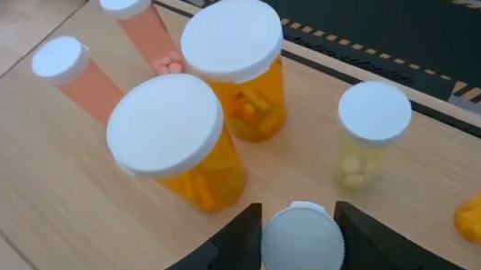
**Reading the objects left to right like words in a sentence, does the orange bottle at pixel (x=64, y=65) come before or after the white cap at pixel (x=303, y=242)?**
Before

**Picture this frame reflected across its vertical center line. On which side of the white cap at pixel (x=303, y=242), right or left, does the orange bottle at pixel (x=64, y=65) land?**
Right

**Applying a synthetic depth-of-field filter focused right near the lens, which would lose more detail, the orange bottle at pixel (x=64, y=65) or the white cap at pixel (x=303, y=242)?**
The orange bottle

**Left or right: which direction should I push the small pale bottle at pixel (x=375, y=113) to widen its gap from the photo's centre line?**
Right

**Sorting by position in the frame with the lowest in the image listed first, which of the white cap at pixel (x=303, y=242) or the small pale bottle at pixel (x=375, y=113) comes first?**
The white cap

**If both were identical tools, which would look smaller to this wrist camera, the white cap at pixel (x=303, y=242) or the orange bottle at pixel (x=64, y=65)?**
The orange bottle

